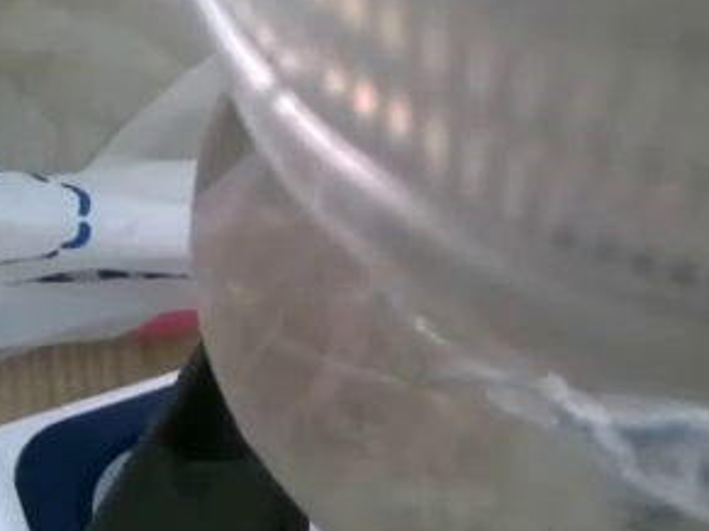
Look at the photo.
Need the closer of the surface at (105, 193) and the surface at (62, 123) to the camera.
A: the surface at (62, 123)
B: the surface at (105, 193)
Answer: B
Need the closer of the surface at (91, 28) and the scanner at (15, 524) to the camera.
A: the surface at (91, 28)
B: the scanner at (15, 524)
Answer: B
Need the closer of the surface at (140, 74) and the surface at (98, 417) to the camera.
A: the surface at (98, 417)
B: the surface at (140, 74)
Answer: A
Need the closer of the surface at (76, 88) and the surface at (79, 488) to the camera.
A: the surface at (76, 88)
B: the surface at (79, 488)
Answer: B
